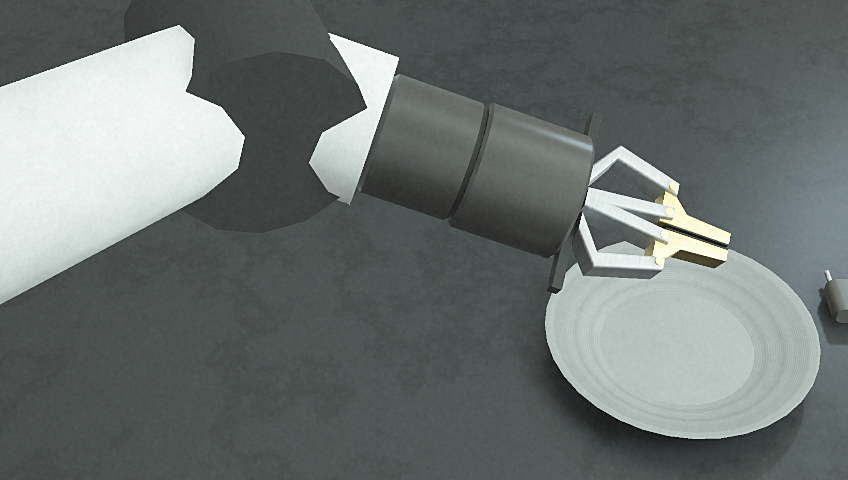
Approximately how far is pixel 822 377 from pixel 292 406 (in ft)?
1.34

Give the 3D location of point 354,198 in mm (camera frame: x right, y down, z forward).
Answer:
(-66, -39, 955)

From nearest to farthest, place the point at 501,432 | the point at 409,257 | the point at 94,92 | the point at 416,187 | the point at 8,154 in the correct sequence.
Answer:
the point at 8,154, the point at 94,92, the point at 416,187, the point at 501,432, the point at 409,257

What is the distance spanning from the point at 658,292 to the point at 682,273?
2.8cm

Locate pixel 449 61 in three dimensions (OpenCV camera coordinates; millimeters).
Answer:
(28, -198, 1119)

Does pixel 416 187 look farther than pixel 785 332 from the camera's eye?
No

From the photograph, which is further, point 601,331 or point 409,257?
point 409,257

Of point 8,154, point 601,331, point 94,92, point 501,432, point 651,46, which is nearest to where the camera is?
point 8,154

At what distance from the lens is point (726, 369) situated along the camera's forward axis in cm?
78.2

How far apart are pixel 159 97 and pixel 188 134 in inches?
0.78

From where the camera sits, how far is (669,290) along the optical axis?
0.85 metres

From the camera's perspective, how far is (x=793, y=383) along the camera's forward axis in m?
0.75

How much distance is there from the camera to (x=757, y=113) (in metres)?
1.03

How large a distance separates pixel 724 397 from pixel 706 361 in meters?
0.04

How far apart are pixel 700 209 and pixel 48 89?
0.66 m

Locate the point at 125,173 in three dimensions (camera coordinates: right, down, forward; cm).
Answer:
(-12.1, -2.7, 41.0)

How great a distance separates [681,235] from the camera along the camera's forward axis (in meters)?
0.52

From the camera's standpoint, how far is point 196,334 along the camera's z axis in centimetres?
83.6

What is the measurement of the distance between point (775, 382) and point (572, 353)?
0.500 feet

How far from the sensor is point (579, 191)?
0.49 meters

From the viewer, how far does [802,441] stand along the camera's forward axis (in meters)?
0.74

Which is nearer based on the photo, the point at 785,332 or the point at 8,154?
the point at 8,154

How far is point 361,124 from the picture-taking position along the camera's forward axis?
0.48m
